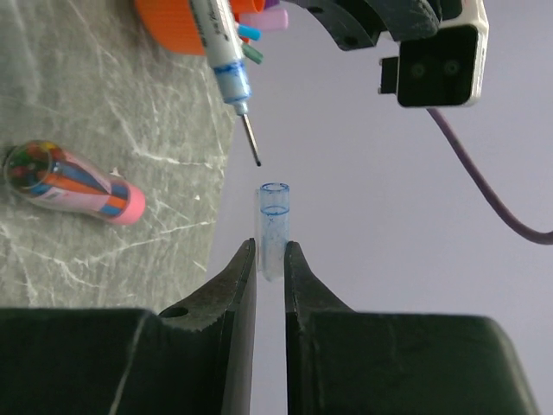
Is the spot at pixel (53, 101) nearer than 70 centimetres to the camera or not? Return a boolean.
True
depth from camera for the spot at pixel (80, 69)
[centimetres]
29.8 centimetres.
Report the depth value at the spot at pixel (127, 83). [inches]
14.0 inches.
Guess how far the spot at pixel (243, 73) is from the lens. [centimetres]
10.3 centimetres.
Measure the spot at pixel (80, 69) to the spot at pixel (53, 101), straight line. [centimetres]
4.2 centimetres.
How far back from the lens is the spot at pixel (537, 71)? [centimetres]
54.9 centimetres.
